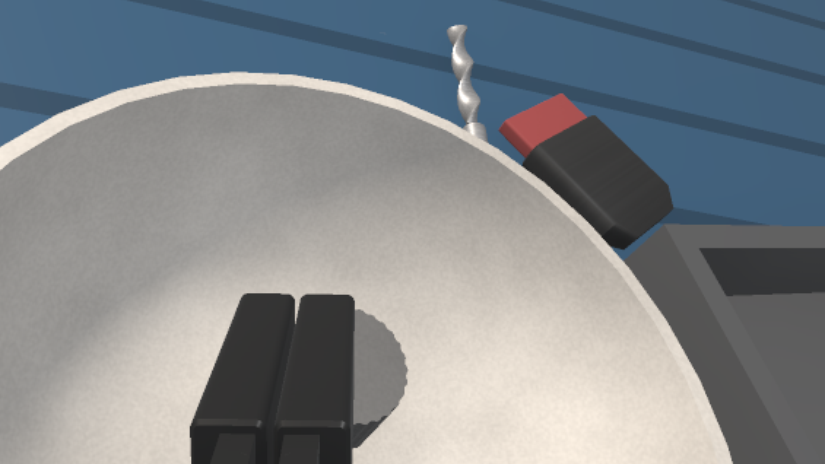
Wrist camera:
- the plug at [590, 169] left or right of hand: right
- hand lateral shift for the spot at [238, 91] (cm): left 1.3
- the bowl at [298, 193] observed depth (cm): 15.3
